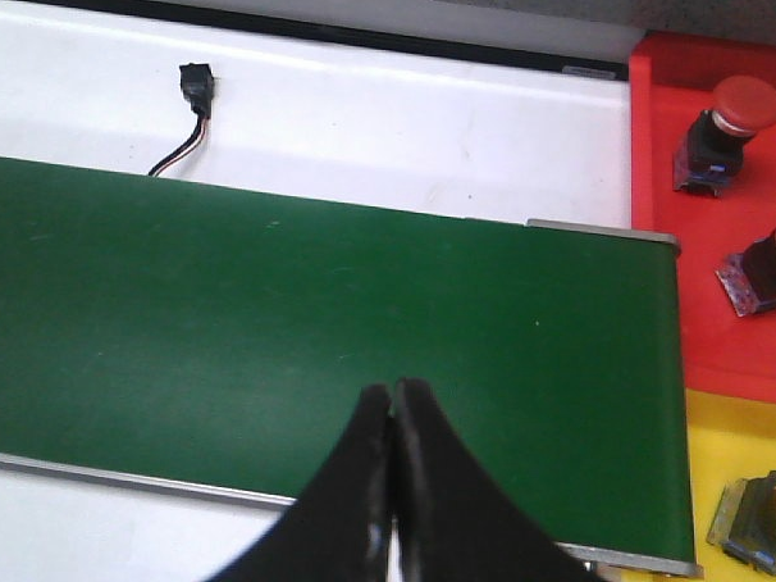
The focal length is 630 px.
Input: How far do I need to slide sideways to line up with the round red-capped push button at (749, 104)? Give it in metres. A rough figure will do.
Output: right 0.19
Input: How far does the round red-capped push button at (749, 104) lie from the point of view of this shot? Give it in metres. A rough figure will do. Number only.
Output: 0.35
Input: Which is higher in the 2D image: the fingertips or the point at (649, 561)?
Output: the fingertips
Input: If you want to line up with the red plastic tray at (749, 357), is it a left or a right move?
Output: right
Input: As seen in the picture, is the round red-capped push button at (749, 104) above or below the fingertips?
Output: above
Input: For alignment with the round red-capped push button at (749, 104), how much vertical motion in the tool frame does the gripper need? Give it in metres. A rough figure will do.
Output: up 0.03
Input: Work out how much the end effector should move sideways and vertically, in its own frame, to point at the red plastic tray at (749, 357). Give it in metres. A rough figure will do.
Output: right 0.20, down 0.11
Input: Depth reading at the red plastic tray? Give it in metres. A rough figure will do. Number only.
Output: 0.36
